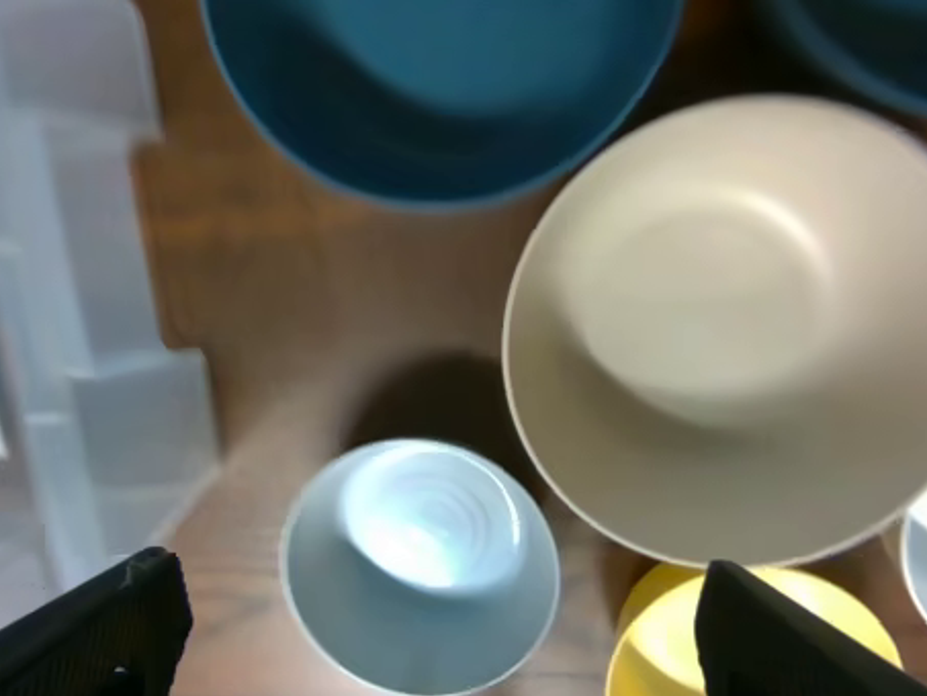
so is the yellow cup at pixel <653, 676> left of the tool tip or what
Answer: No
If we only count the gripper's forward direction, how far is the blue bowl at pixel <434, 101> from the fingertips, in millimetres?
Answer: 236 millimetres in the pointing direction.
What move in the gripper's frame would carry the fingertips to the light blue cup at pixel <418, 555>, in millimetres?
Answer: You'd move 8 millimetres left, 151 millimetres down and 189 millimetres forward.
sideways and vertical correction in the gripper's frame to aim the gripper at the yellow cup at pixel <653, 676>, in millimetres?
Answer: In the gripper's frame, pointing the fingers straight at the yellow cup at pixel <653, 676> calls for a shift of 107 millimetres right and 201 millimetres down.
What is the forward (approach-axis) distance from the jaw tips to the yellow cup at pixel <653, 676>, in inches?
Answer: 6.3 inches forward.
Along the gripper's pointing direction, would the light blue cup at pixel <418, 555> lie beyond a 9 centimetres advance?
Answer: Yes
